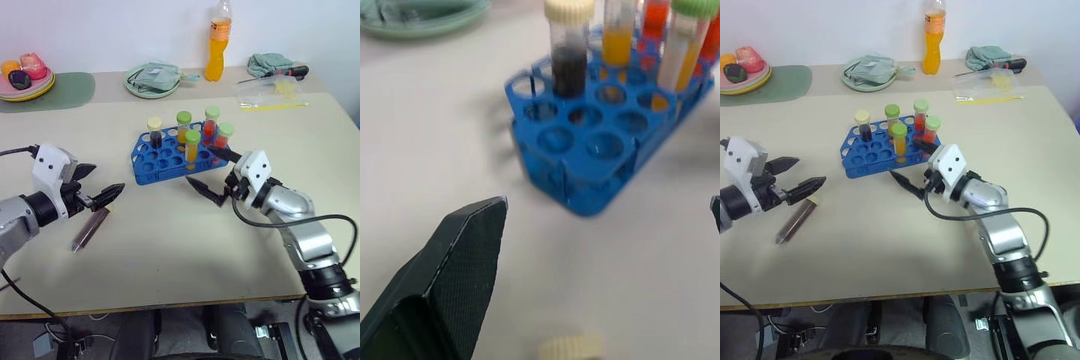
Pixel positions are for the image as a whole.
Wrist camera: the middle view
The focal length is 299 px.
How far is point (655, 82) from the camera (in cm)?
27.4
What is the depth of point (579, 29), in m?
0.209
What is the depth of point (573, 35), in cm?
21.1
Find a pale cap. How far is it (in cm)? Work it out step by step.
Location: (571, 348)
Edges: (539, 347), (602, 347)
Size in the image = 602 - 539 = 63 px
Real size ≈ 3.5 cm
Distance = focal length · real size / size in the image = 299 · 3.5 / 63 = 16.6 cm
